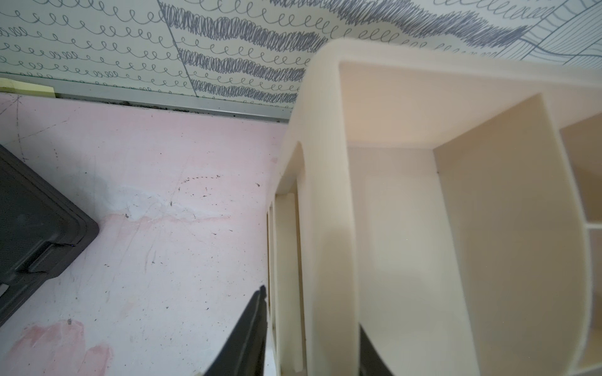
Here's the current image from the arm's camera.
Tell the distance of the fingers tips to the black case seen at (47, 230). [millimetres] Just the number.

287

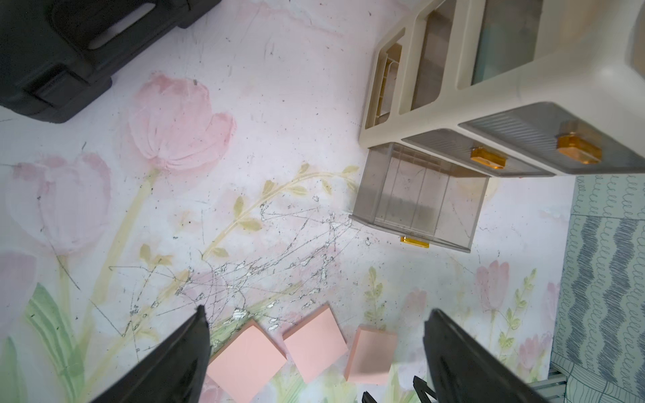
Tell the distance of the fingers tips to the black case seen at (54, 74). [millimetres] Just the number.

279

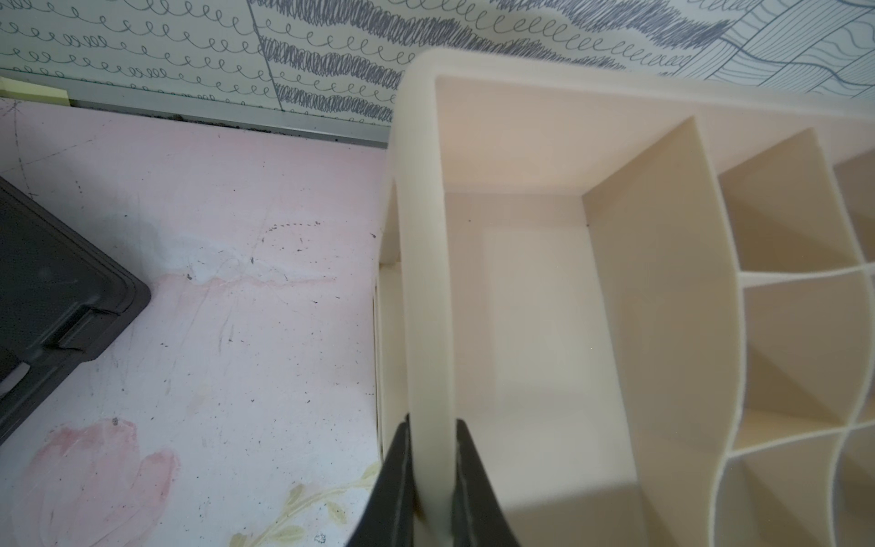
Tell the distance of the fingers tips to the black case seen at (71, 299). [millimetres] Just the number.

293

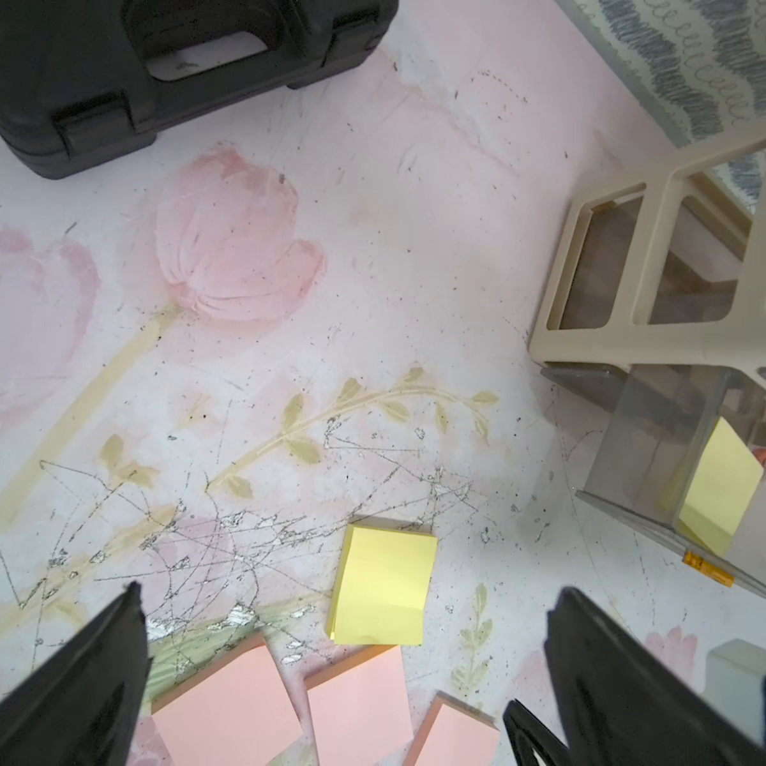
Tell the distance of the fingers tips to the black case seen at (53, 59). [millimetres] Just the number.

241

